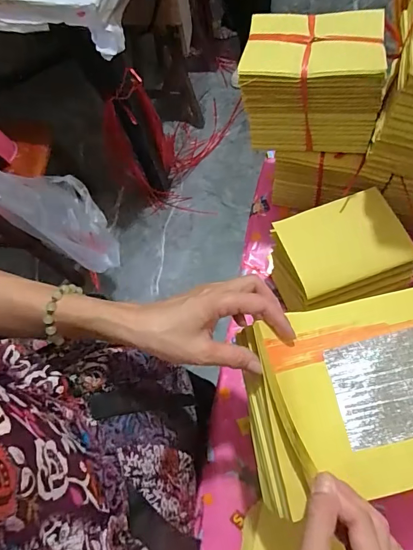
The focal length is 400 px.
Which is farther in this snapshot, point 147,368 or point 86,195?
point 86,195

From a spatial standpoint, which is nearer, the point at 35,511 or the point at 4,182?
the point at 35,511

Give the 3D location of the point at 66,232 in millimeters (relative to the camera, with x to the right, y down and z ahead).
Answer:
(-342, -108, 988)

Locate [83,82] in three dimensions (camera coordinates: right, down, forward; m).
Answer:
(-0.480, -0.760, 1.510)

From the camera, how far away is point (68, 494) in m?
0.258

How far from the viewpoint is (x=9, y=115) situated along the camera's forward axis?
5.042 feet

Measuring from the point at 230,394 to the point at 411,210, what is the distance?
1.262 feet

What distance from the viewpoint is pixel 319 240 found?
1.697ft

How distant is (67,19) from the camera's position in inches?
32.69

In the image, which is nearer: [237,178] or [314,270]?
[314,270]

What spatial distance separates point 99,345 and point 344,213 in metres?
0.351

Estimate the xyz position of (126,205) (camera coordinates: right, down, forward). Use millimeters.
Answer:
(-307, -274, 1533)

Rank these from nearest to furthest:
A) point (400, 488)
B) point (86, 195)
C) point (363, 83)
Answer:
1. point (400, 488)
2. point (363, 83)
3. point (86, 195)

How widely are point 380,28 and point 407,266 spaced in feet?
0.982

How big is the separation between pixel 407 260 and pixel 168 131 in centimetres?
138.9

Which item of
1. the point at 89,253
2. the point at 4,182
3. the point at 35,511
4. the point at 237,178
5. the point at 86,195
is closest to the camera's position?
the point at 35,511

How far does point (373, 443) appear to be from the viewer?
35.7 centimetres

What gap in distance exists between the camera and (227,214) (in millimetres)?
1469

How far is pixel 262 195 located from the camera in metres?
0.685

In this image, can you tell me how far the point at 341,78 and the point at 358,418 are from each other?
1.141 feet

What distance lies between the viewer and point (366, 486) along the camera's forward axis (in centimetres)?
34.8

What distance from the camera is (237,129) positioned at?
1.632 m

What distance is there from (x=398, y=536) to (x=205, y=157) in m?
1.385
